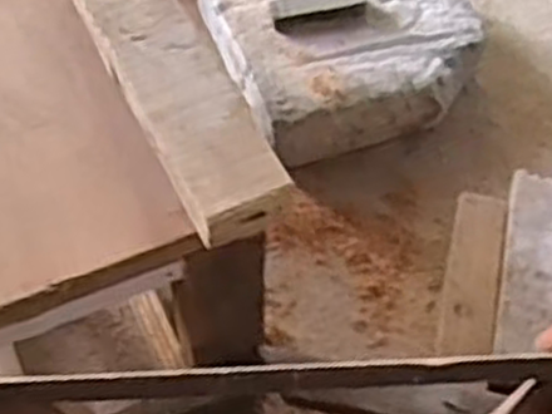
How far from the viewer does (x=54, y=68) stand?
0.581 metres

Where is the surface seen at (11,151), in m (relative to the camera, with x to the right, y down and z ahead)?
(-0.150, -0.032, 0.548)

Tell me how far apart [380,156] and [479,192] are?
89 mm

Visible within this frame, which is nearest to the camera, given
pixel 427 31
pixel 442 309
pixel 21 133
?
pixel 21 133

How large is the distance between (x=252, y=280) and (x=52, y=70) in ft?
0.570

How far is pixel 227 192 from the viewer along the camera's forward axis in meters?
0.505

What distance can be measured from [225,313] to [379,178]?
0.262m

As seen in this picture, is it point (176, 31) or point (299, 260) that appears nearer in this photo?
point (176, 31)

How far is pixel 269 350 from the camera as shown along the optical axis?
2.242 ft

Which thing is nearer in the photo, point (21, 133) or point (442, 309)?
point (21, 133)

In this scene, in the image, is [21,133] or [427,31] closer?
[21,133]

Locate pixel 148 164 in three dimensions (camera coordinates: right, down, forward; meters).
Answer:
(-0.071, -0.023, 0.543)

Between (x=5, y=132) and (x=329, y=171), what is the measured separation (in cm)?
32.8

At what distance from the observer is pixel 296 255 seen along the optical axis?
0.759m

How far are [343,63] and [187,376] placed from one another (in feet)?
1.377

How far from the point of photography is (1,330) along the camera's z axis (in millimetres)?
515

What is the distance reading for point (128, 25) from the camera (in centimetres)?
56.5

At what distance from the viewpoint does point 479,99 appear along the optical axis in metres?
0.845

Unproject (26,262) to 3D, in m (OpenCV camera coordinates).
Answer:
(-0.131, 0.029, 0.509)

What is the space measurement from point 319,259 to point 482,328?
132 millimetres

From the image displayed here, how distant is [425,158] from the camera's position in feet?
2.715

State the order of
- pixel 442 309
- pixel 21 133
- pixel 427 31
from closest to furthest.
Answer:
pixel 21 133 < pixel 442 309 < pixel 427 31

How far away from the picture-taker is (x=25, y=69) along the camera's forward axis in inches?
22.82
